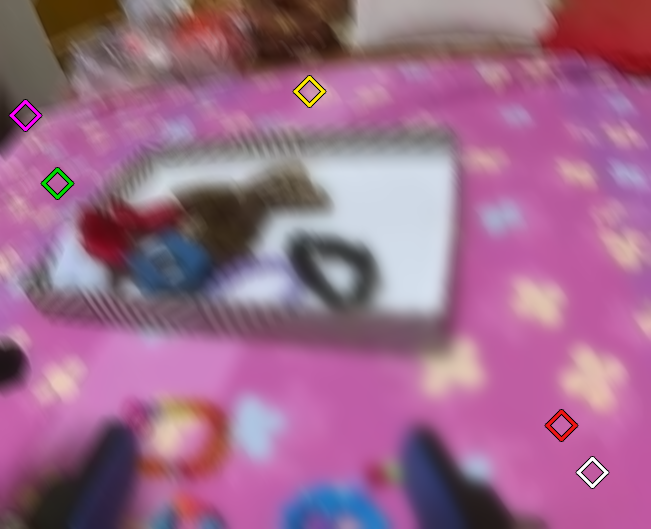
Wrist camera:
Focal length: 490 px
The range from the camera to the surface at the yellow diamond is 64.2 centimetres.
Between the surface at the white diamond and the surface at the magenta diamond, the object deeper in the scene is the surface at the magenta diamond.
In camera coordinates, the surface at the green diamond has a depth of 61.5 centimetres.
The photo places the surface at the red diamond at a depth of 21.9 centimetres.
